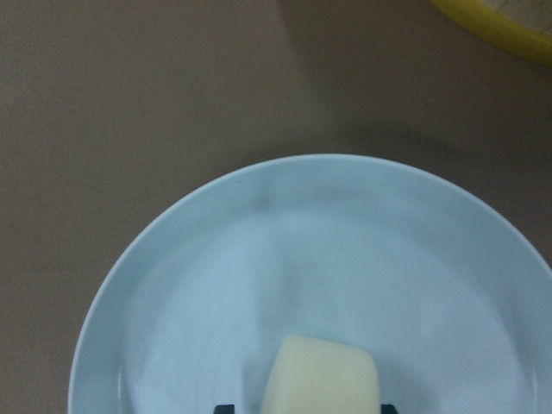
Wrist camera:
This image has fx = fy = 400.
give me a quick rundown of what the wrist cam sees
A pale, light-blue-looking round dish sits on a plain brownish surface, with a pale cream block-like item at the bottom of the view. Part of something with a yellow rim shows in the top right corner. Two small dark tips, probably the gripper's, poke in at the bottom edge.
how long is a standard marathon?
A standard marathon is about 42.2 km long.
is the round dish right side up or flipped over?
It looks right side up, with the pale item resting in it.
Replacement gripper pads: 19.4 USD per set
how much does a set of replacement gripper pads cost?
A set costs 19.4 USD.
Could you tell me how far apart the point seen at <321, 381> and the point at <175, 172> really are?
Around 9.7 centimeters.
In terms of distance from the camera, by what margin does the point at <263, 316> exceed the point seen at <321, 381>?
The point at <263, 316> is 2.8 centimeters farther back.
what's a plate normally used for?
It's normally used for holding or serving food.
